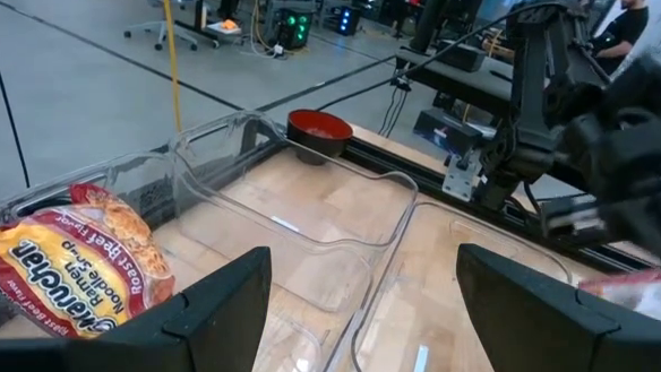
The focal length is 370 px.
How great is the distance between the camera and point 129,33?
3476 millimetres

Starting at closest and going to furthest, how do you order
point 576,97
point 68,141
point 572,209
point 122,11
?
point 572,209, point 576,97, point 68,141, point 122,11

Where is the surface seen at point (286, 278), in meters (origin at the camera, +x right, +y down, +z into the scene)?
(-0.048, 0.102, 0.399)

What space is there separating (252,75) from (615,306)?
3.641 meters

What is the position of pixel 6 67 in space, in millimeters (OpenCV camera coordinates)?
(-2116, -775, 2367)

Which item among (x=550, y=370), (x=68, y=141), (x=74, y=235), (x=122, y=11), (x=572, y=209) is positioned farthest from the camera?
(x=122, y=11)

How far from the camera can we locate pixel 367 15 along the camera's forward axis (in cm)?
550.2

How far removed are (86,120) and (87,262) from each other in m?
2.266

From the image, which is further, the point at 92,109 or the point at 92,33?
the point at 92,33

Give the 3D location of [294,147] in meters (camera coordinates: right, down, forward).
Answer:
(-0.060, -0.065, 0.621)

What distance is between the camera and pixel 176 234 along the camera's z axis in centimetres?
40.9

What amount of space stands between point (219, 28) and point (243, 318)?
170.84 inches

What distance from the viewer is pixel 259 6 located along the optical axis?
4.218 meters

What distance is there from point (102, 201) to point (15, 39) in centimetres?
353.2

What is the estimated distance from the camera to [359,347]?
349 mm

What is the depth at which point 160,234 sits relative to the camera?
15.84 inches

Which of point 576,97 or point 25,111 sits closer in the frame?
point 576,97

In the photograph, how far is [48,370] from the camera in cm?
3.5

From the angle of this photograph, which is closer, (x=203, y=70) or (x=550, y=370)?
(x=550, y=370)

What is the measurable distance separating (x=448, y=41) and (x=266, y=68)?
3021 mm

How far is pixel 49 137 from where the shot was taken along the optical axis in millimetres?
1871

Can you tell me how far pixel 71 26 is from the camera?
329.9 centimetres

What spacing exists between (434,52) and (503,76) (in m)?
0.209
